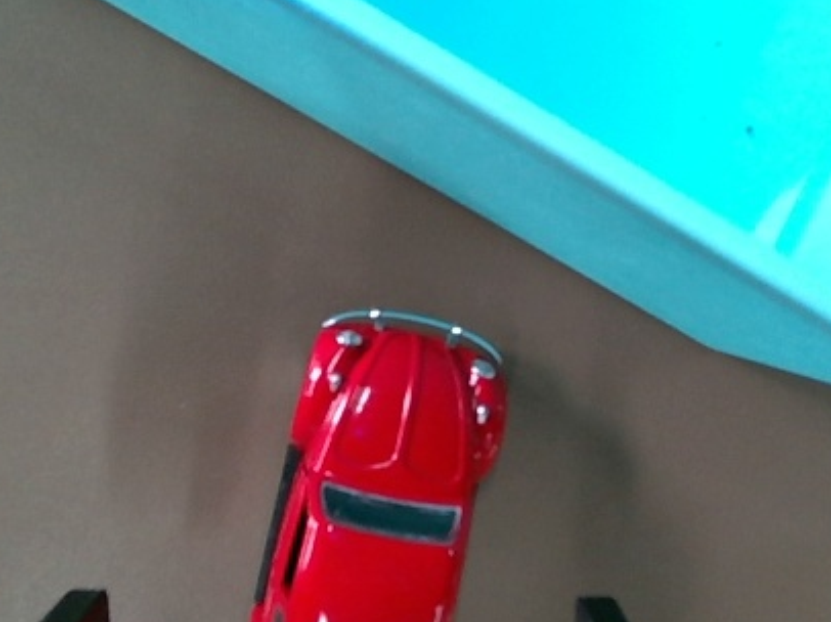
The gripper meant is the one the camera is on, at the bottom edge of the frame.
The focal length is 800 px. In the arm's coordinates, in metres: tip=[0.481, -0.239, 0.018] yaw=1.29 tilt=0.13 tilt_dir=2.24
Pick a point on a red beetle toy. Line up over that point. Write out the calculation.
Red beetle toy: pixel (371, 549)
Where the gripper would land: (348, 610)
Gap right in the picture ≈ 0.003 m
Gap up in the picture ≈ 0.022 m
Picture right, in the arm's axes = (cos(yaw), sin(yaw)) = (cos(1.29), sin(1.29)) = (0.277, 0.961)
Picture up, in the arm's axes = (-sin(yaw), cos(yaw)) = (-0.961, 0.277)
Move = gap right · picture right + gap up · picture up = 0.003 · (0.277, 0.961) + 0.022 · (-0.961, 0.277) = (-0.020, 0.009) m
Goal = tip + move = (0.481, -0.239) + (-0.020, 0.009) = (0.461, -0.230) m
Length of the move = √((-0.020)² + 0.009²) = 0.022 m
Lined up to begin with (within 0.02 m)? 0.022 ≥ 0.02, so no
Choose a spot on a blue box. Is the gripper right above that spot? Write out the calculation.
Blue box: pixel (600, 74)
Where the gripper would land: (348, 610)
Gap right in the picture ≈ 0.062 m
Gap up in the picture ≈ 0.118 m
Picture right, in the arm's axes = (cos(yaw), sin(yaw)) = (cos(1.29), sin(1.29)) = (0.277, 0.961)
Picture up, in the arm's axes = (-sin(yaw), cos(yaw)) = (-0.961, 0.277)
Move = gap right · picture right + gap up · picture up = 0.062 · (0.277, 0.961) + 0.118 · (-0.961, 0.277) = (-0.096, 0.092) m
Goal = tip + move = (0.481, -0.239) + (-0.096, 0.092) = (0.385, -0.147) m
Length of the move = √((-0.096)² + 0.092²) = 0.133 m
Lined up (within 0.02 m)? 0.133 ≥ 0.02, so no
